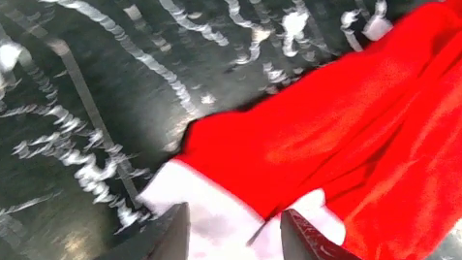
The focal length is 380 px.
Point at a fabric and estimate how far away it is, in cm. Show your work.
Pixel: (408, 128)
Endpoints: (334, 62), (431, 252)
Apparent span = √((431 - 334)² + (252 - 62)²) = 213 px
Actual span ≈ 10.1 cm
Depth = focal length · actual span / apparent span = 380 · 10.1 / 213 = 18.0 cm
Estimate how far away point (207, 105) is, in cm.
17.3
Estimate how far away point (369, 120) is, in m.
0.170
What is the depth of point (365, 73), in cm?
16.9
